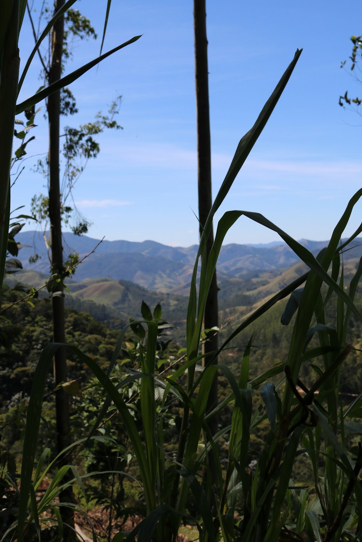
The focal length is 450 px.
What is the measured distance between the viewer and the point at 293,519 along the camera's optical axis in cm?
71

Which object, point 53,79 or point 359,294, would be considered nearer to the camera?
point 53,79

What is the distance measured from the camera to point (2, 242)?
35 centimetres

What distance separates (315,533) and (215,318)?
2.37m

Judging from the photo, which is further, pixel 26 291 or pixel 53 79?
pixel 53 79

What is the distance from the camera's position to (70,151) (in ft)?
15.1

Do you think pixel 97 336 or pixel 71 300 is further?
pixel 71 300

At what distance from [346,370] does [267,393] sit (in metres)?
26.3

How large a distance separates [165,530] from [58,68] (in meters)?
3.33

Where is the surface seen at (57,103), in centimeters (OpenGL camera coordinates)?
(-89, 120, -324)

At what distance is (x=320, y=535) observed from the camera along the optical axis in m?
0.52

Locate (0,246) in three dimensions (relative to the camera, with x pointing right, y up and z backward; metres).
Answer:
(-0.13, 0.02, -0.33)

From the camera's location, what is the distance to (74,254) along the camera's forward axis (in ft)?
14.4

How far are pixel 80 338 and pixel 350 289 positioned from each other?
8.50m

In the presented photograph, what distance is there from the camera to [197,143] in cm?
298

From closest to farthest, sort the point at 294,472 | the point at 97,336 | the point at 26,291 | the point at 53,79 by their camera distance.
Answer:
the point at 26,291
the point at 53,79
the point at 97,336
the point at 294,472

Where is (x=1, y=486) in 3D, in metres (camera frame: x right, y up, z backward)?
(-0.45, -0.54, -1.14)

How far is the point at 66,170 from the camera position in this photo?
3.76 meters

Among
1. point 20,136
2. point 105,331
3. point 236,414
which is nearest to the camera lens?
point 236,414

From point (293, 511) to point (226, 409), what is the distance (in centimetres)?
1021

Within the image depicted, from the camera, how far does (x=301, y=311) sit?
36 centimetres

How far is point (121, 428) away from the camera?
5.31ft

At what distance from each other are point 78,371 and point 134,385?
6.75 m
